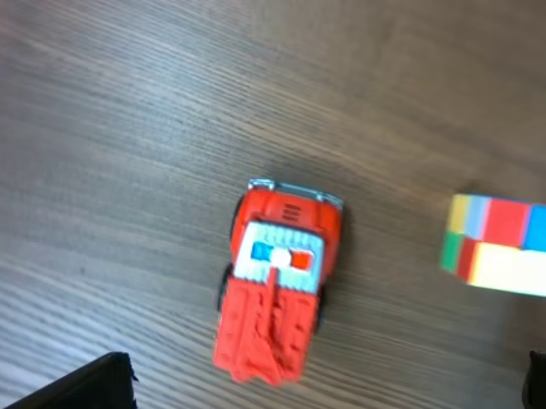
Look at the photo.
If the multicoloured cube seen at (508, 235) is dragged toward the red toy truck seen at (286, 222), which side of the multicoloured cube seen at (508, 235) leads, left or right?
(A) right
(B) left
(B) left
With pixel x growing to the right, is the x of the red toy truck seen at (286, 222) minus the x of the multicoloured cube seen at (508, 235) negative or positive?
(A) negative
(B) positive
(A) negative
